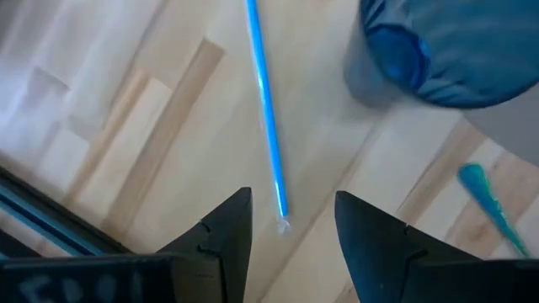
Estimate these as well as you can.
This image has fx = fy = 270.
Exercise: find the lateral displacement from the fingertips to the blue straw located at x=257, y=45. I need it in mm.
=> 23 mm left
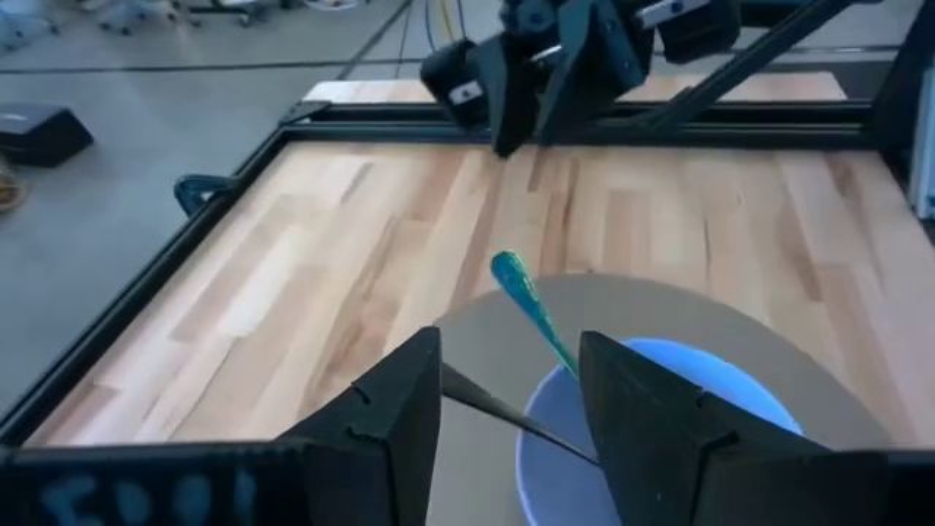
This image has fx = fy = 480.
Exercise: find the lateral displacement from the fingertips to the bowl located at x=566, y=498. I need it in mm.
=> 43 mm right
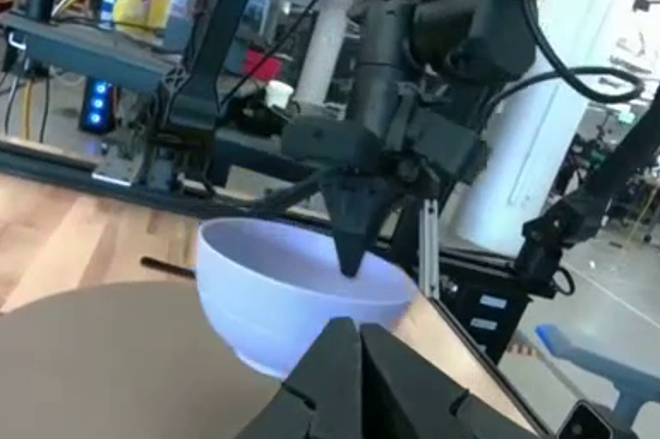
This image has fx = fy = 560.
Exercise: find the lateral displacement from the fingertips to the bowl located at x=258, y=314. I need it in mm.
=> 41 mm left
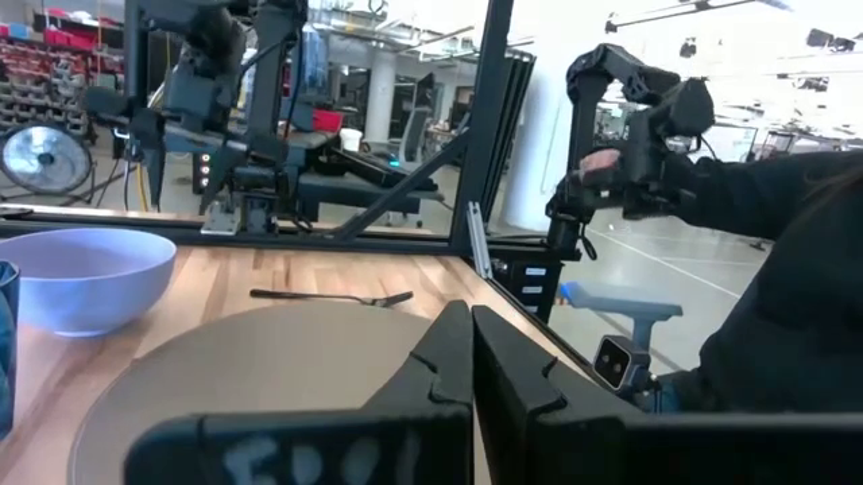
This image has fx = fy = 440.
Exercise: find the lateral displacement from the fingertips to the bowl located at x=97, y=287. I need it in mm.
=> 276 mm left
